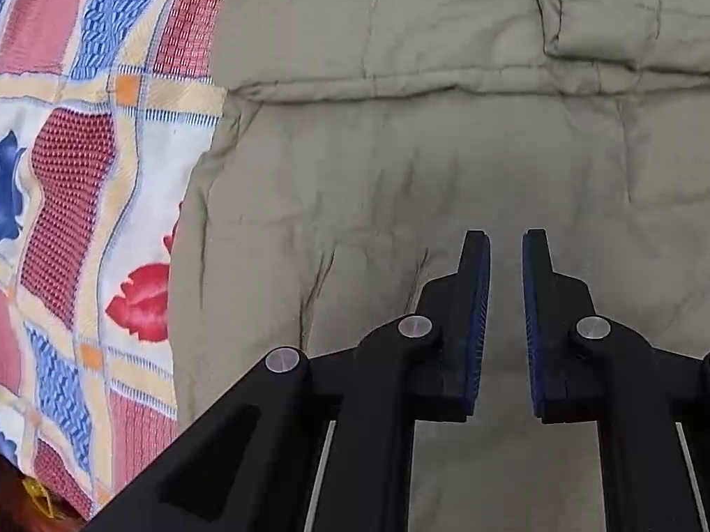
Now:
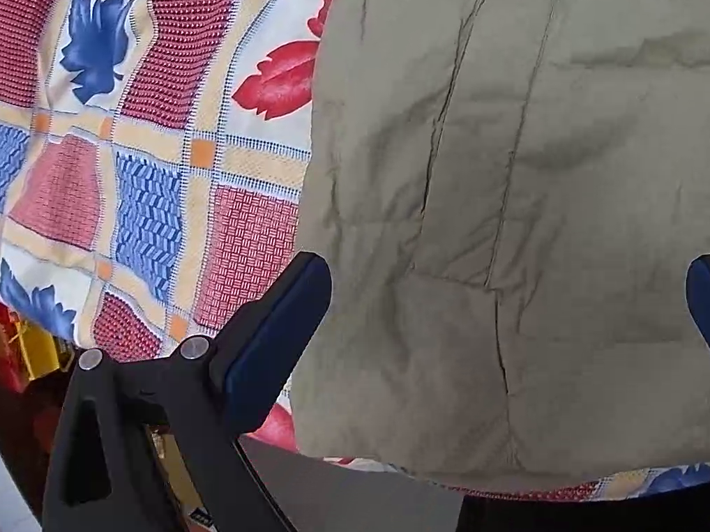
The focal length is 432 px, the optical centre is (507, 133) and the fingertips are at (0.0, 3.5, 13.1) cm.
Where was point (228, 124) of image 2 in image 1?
[107, 337]
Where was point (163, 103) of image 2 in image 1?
[52, 288]
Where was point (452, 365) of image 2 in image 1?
out of view
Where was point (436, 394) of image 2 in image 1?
out of view
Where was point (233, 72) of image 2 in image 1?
[103, 283]
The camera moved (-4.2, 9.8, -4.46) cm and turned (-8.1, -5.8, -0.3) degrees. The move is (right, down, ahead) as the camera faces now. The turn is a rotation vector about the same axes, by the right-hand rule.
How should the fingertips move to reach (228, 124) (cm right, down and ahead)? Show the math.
In image 1: (107, 337)
Lens distortion: too large to triangulate
Depth: about 22.6 cm
Right of the camera: about -17.2 cm
Down from the camera: about -0.6 cm
From the fingertips = (right, down, depth) - fingertips = (-17.2, -0.6, 22.6) - (0.0, 3.5, 13.1) = (-17.2, -4.1, 9.5) cm
Between the fingers? no
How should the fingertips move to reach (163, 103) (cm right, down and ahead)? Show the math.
In image 1: (52, 288)
Lens distortion: too large to triangulate
Depth: about 23.1 cm
Right of the camera: about -24.1 cm
Down from the camera: about -2.1 cm
From the fingertips = (right, down, depth) - fingertips = (-24.1, -2.1, 23.1) - (0.0, 3.5, 13.1) = (-24.1, -5.6, 10.0) cm
Between the fingers? no
